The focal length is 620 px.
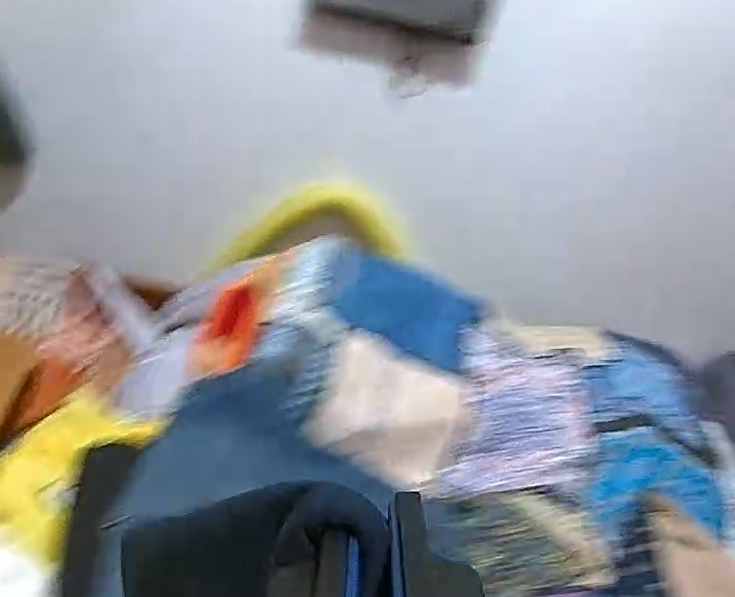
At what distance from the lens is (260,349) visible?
1.918 ft

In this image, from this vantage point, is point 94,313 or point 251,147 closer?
point 94,313

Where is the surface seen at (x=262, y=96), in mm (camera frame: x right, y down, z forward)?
(-245, -479, 1375)

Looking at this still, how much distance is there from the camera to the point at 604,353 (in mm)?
798

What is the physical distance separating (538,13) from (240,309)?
1077 mm

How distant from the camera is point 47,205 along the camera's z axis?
146.3 cm

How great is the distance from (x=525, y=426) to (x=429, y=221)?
881 millimetres

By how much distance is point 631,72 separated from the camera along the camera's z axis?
1334mm

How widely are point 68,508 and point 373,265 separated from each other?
492 mm

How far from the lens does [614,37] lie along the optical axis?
1302mm

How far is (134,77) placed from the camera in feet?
4.42

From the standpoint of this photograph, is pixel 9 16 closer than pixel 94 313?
No

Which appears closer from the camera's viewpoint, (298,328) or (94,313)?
(298,328)

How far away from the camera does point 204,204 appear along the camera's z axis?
1.48 m

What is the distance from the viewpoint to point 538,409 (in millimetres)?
709

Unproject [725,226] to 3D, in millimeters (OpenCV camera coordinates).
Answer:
(980, -219, 1475)

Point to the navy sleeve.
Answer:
(216, 564)

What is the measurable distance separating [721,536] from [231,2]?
1.40 meters
